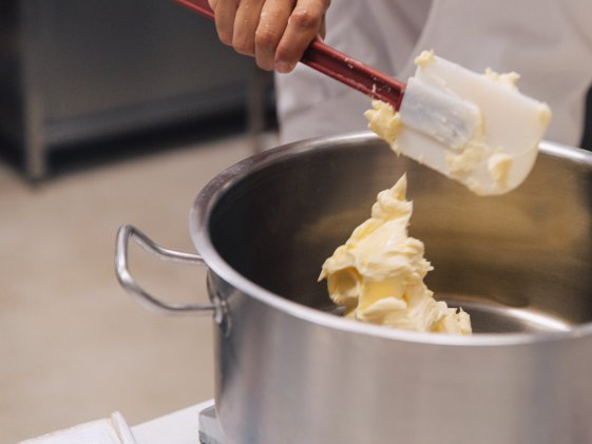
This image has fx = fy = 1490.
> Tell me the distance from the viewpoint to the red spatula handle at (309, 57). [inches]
49.7 in
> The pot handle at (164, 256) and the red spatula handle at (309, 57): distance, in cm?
23.8 cm
